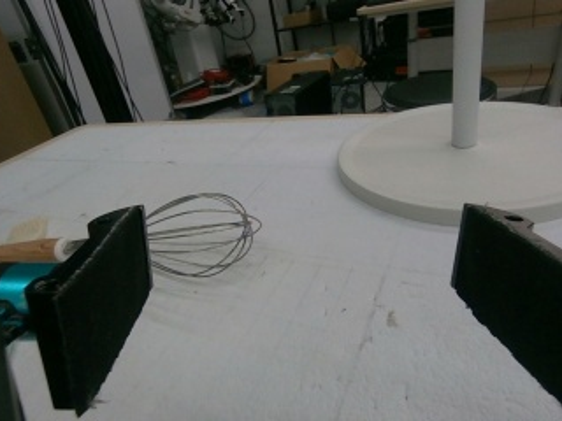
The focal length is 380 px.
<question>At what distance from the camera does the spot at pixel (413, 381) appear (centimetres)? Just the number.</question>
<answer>16.6</answer>
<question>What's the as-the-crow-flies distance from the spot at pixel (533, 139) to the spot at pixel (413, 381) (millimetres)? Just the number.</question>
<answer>236</answer>
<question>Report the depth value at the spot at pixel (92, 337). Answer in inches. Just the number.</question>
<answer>2.7</answer>
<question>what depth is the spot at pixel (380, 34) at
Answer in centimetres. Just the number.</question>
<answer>289.1</answer>
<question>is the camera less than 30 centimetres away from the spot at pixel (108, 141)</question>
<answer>no</answer>
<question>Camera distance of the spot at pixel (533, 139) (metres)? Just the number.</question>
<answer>0.306</answer>
